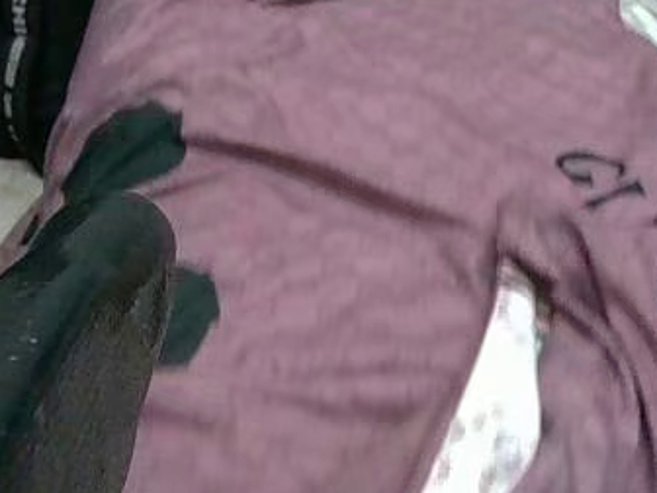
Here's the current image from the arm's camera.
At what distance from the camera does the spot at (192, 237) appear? 40.9 centimeters
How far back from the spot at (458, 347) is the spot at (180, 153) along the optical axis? 10.9 centimeters
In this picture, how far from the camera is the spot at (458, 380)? 30.6 centimeters
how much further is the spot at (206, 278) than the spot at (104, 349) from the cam 30.6 centimeters
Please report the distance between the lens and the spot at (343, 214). 42.8 centimeters
